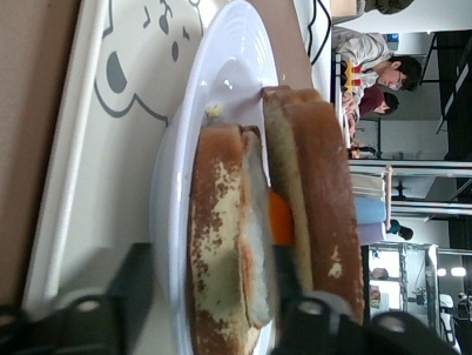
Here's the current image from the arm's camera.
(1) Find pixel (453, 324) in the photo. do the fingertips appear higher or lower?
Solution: higher
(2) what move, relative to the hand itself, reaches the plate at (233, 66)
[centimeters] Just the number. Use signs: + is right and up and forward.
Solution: [0.6, 7.9, 9.4]
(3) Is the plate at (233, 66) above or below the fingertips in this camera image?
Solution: above
